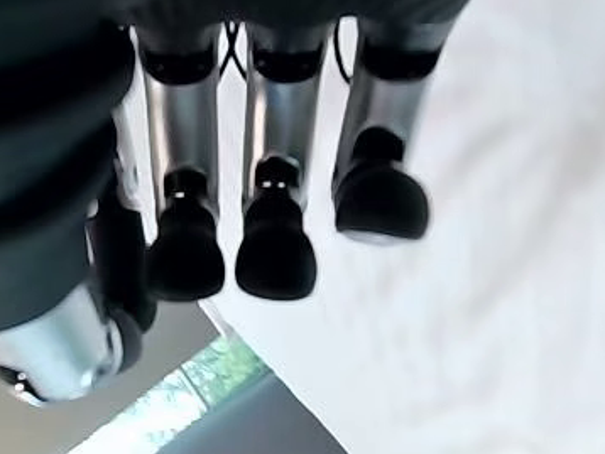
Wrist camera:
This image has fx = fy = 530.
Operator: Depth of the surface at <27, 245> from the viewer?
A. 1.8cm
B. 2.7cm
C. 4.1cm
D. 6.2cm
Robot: D
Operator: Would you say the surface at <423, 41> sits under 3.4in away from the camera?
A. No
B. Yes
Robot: A
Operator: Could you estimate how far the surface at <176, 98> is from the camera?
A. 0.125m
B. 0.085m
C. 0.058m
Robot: A
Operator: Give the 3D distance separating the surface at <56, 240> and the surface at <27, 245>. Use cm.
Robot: 0.4cm
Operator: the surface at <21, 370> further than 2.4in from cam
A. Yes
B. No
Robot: A
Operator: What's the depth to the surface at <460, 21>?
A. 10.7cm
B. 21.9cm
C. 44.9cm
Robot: B
